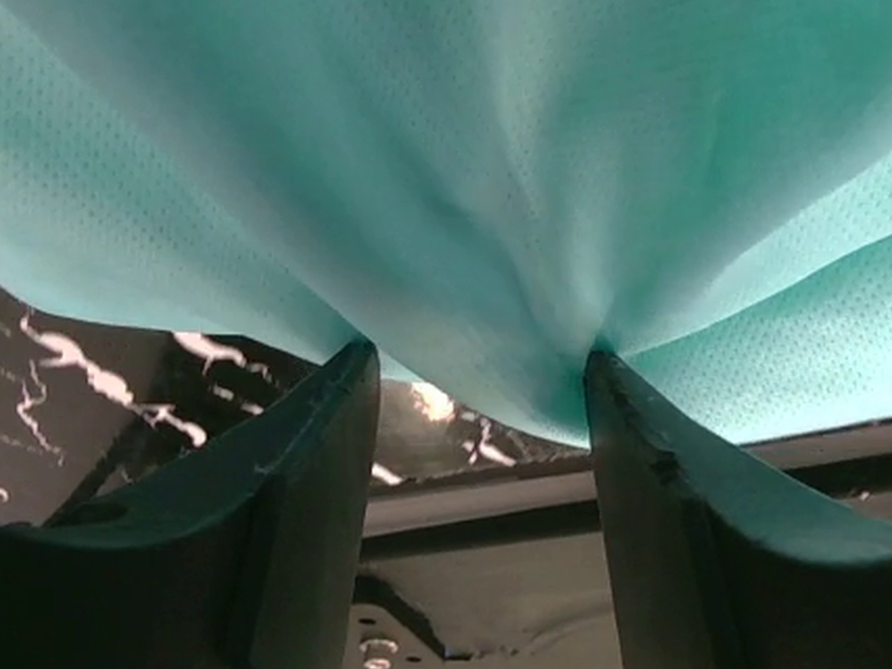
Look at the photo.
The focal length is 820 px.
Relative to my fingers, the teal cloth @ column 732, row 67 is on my right.
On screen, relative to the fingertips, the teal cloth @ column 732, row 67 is higher.
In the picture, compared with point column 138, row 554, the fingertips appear higher.
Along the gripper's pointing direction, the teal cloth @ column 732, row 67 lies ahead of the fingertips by 0.019 m.
